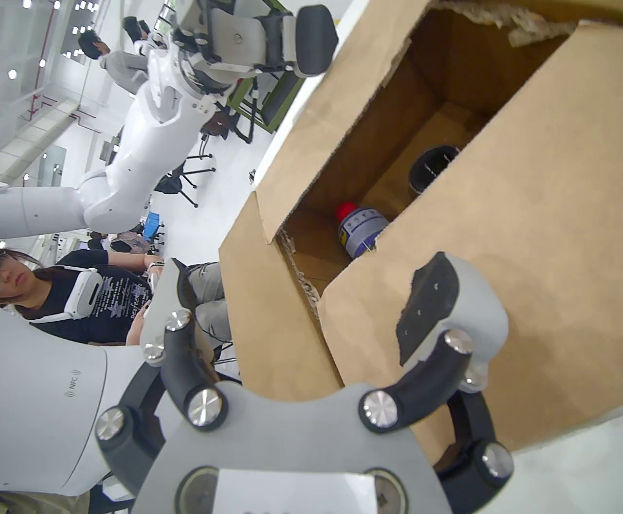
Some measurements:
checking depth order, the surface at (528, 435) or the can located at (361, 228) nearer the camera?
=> the surface at (528, 435)
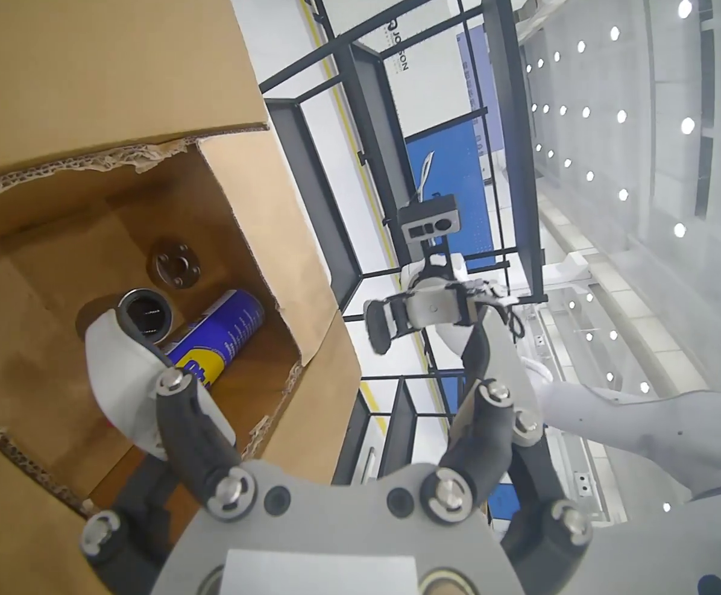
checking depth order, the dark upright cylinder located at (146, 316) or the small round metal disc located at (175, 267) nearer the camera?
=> the dark upright cylinder
